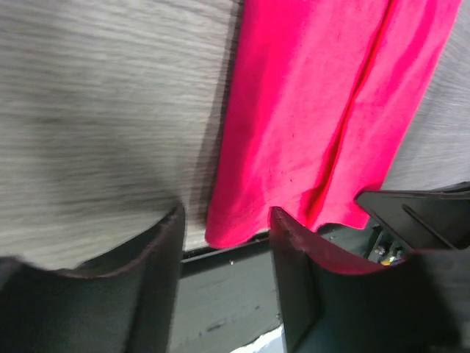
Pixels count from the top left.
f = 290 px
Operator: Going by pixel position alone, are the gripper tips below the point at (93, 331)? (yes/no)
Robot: No.
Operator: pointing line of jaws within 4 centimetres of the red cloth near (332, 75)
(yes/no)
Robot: No.
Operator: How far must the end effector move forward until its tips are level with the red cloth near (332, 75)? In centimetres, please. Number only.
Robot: 6.7
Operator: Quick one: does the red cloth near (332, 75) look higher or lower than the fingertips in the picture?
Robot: Higher.
